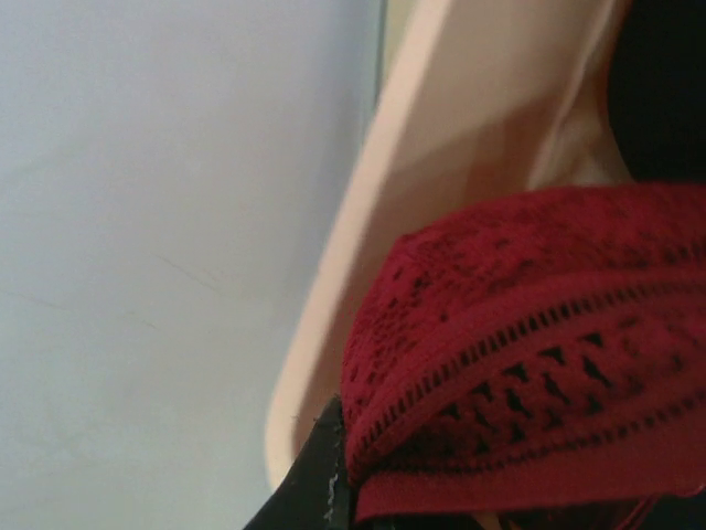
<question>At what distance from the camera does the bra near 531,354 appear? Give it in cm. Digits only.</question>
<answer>6</answer>
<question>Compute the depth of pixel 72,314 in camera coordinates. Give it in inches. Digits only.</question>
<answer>7</answer>
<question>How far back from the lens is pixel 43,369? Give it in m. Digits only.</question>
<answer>0.18</answer>
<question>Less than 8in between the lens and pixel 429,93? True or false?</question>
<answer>true</answer>
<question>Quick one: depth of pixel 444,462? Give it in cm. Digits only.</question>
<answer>6</answer>
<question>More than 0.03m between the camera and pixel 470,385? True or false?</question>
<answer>true</answer>
